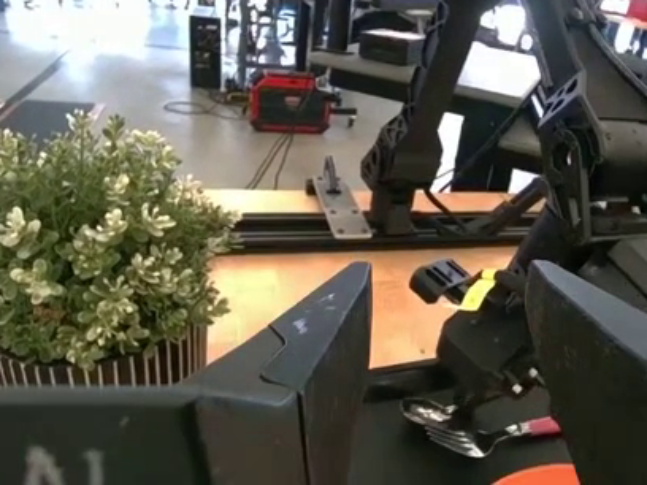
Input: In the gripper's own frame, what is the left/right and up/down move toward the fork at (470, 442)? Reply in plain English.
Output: Slide 45 mm right and 272 mm down.
